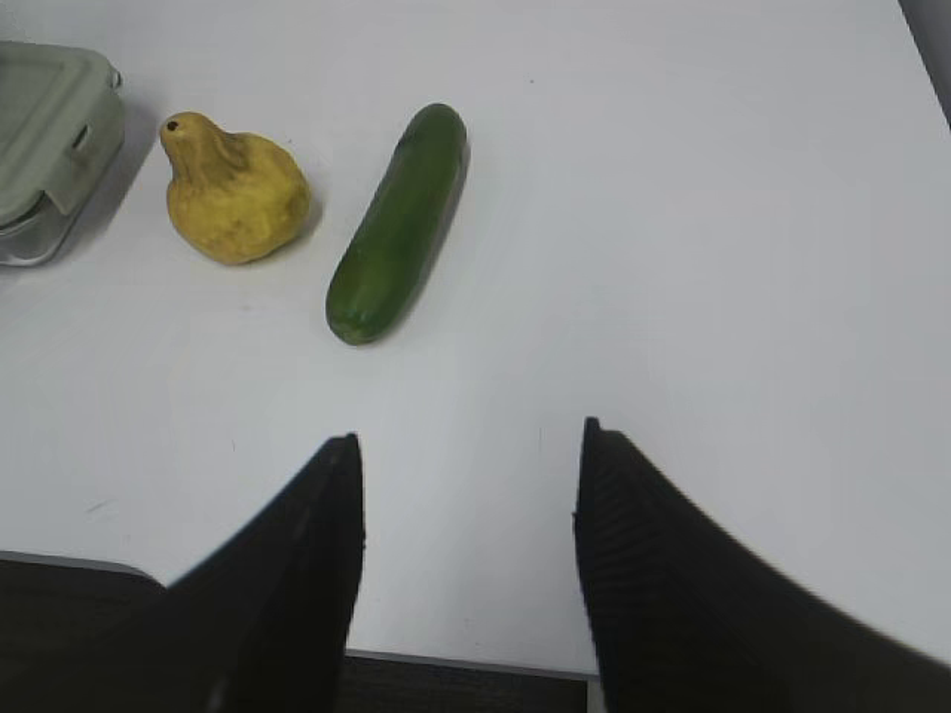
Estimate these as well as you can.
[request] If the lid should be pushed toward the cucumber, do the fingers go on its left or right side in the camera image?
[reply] left
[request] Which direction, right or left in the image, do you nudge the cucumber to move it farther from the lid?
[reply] right
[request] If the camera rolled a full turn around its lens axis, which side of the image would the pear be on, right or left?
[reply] left
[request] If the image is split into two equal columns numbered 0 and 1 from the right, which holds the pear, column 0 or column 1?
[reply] column 1
